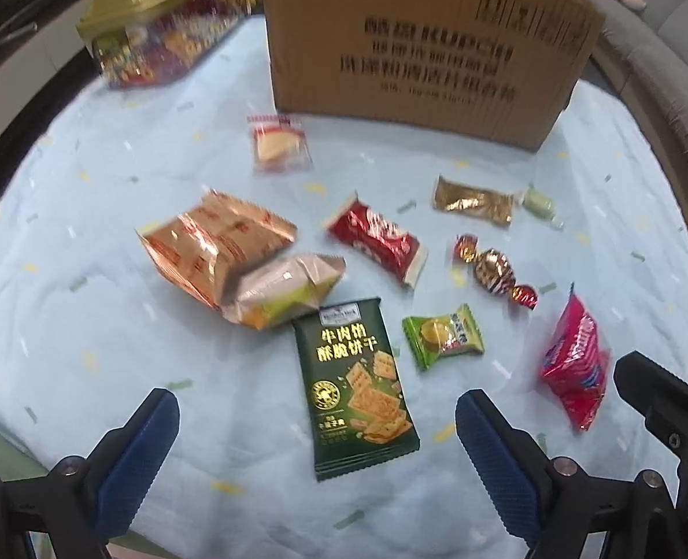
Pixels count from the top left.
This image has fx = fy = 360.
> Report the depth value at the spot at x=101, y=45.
~0.247 m
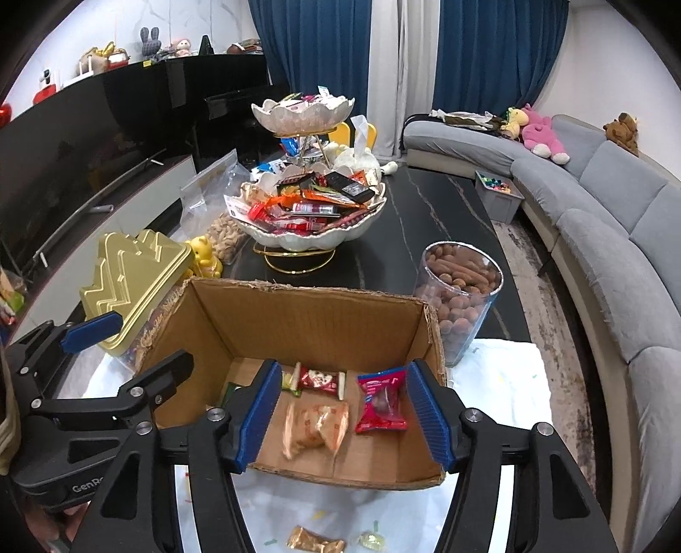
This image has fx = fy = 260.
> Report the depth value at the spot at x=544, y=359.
~0.747 m
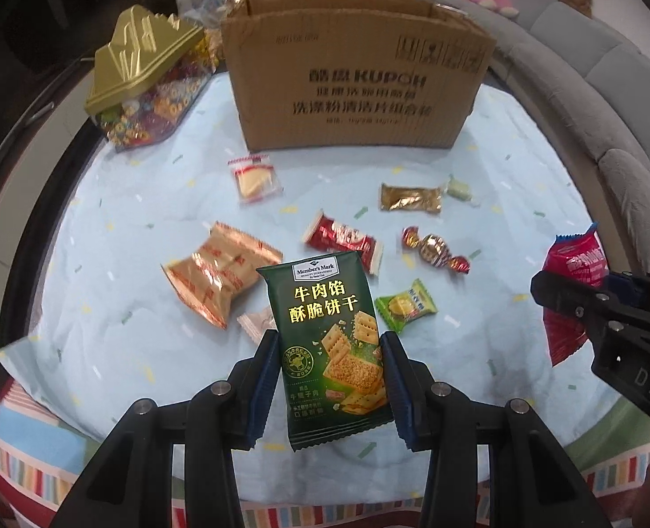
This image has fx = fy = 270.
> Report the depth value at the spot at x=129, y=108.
~0.230 m
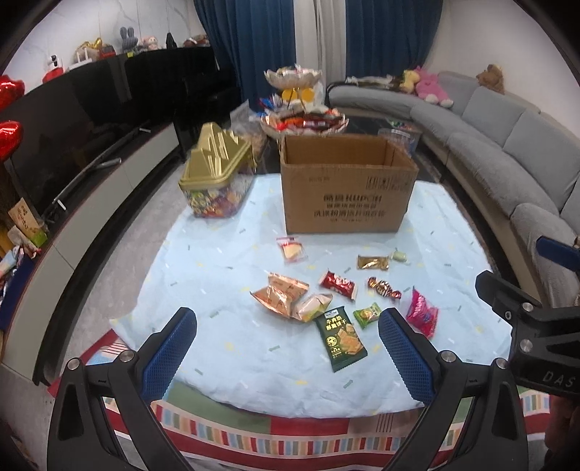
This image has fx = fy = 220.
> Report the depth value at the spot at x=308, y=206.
~0.383 m
